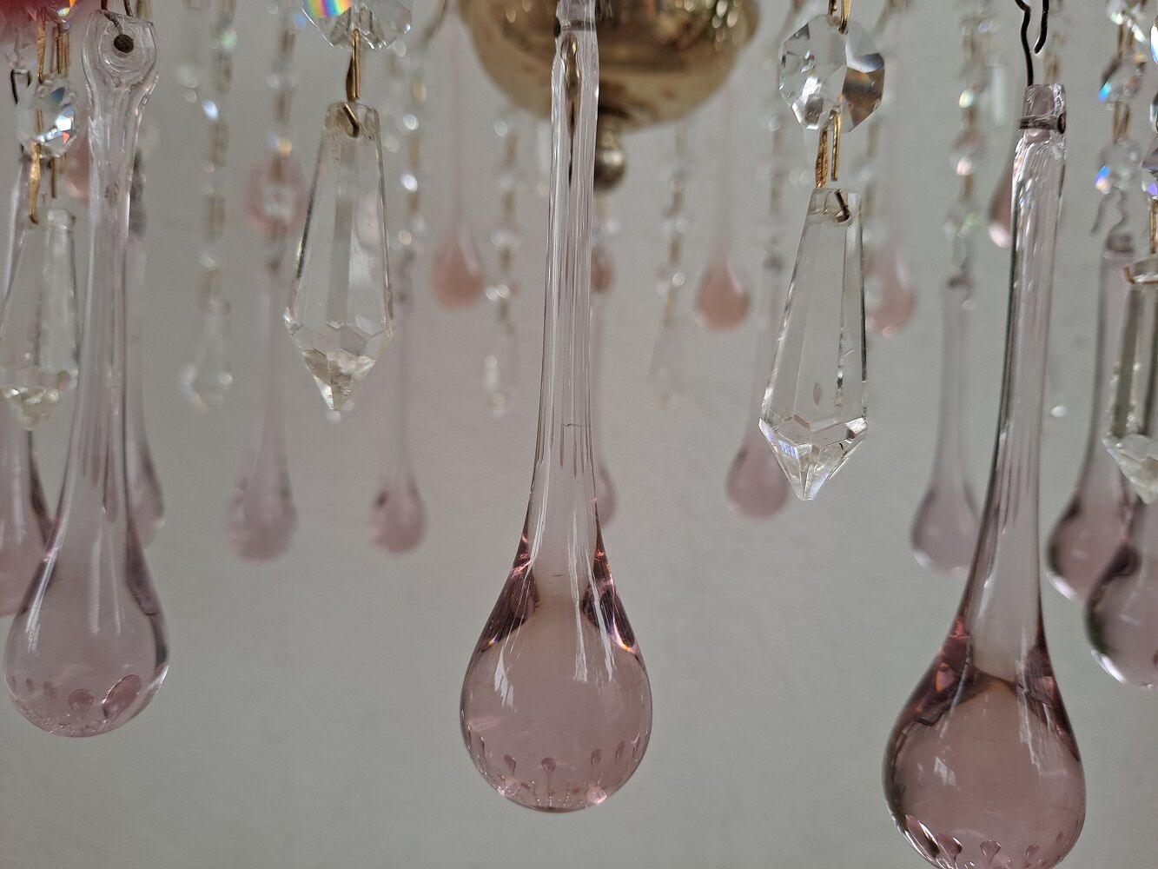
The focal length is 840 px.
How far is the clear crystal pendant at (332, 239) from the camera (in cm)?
13.9
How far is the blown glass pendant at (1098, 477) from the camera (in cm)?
30.0
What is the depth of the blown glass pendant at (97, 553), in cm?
15.4
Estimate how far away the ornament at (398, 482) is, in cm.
41.3
